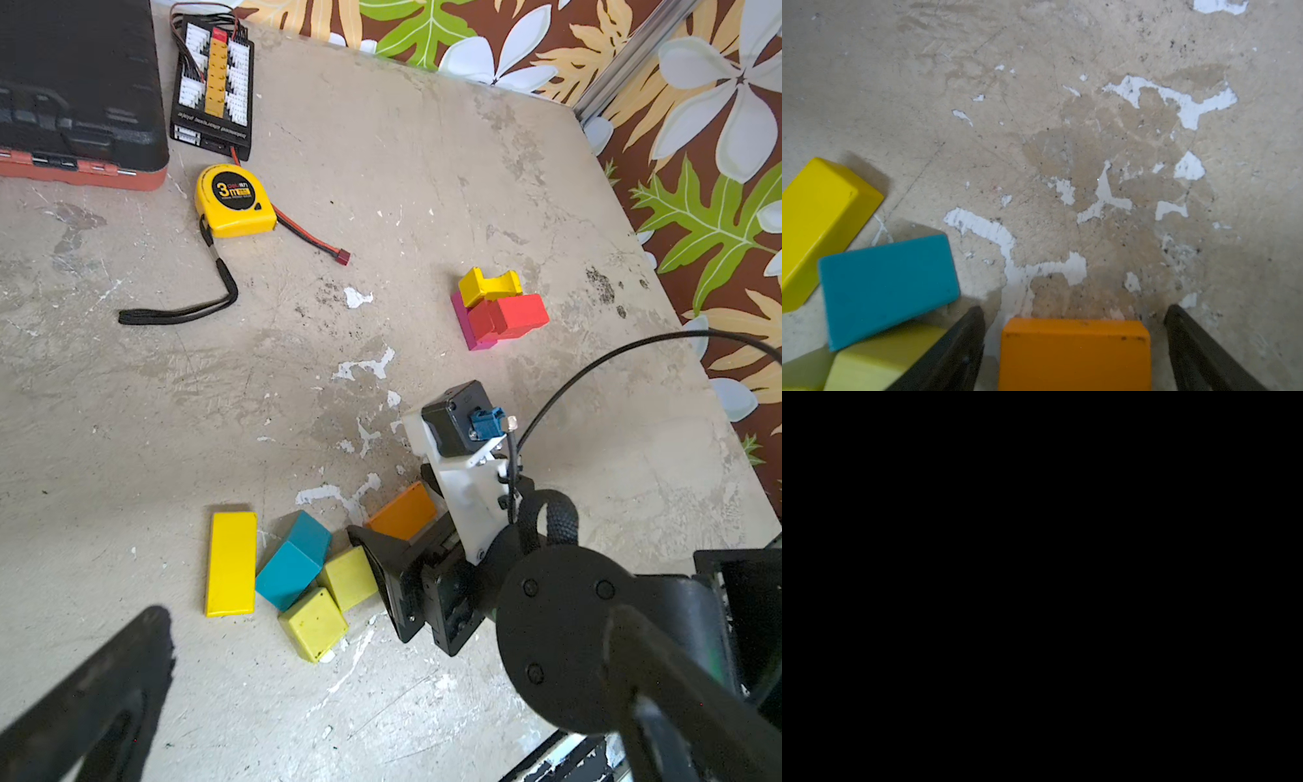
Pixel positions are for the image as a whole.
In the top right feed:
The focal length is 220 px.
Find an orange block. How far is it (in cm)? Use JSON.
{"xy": [1074, 355], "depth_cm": 8.1}
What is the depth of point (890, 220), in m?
0.106
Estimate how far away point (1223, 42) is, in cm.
12.2
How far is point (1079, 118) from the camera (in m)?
0.115
